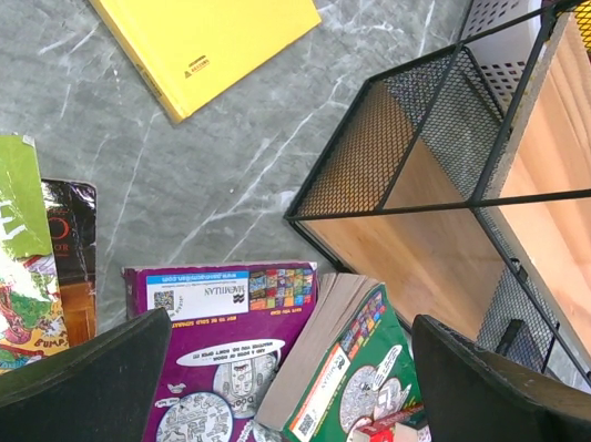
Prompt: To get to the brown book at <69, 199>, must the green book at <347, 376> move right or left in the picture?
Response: Left

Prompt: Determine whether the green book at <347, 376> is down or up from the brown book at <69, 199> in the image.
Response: Down

